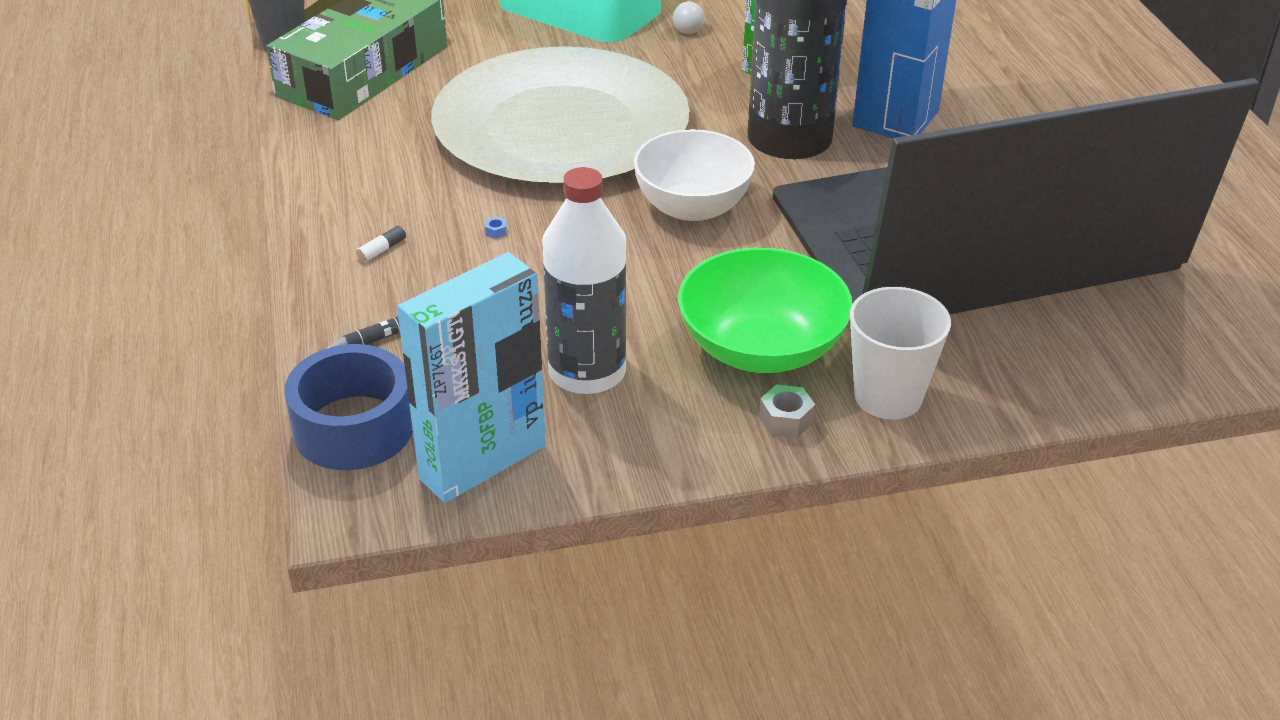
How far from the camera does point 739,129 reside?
1.56 m

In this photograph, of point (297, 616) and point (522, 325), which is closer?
point (522, 325)

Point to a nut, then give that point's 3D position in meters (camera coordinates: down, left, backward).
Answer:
[495,227], at (-0.125, 0.136, -1.410)

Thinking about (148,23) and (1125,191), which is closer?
(1125,191)

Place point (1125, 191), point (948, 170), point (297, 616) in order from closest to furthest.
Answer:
1. point (948, 170)
2. point (1125, 191)
3. point (297, 616)

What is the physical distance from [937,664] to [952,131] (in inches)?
41.11

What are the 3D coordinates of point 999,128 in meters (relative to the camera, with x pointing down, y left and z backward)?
(-0.182, -0.283, -1.181)

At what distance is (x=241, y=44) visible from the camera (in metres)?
3.29

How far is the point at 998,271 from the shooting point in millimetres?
1306

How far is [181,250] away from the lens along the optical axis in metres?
2.72

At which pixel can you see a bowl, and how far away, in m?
(693, 173), 1.478 m

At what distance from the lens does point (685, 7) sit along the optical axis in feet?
5.55

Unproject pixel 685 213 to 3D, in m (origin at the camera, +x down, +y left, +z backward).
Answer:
(-0.137, -0.043, -1.403)

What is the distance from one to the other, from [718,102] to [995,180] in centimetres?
45.1

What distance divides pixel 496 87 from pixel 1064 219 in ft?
2.08

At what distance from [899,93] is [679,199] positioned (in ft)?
0.94

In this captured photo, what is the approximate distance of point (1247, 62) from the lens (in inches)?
103.71

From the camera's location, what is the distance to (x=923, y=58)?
1.48 metres

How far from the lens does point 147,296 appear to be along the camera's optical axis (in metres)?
2.62
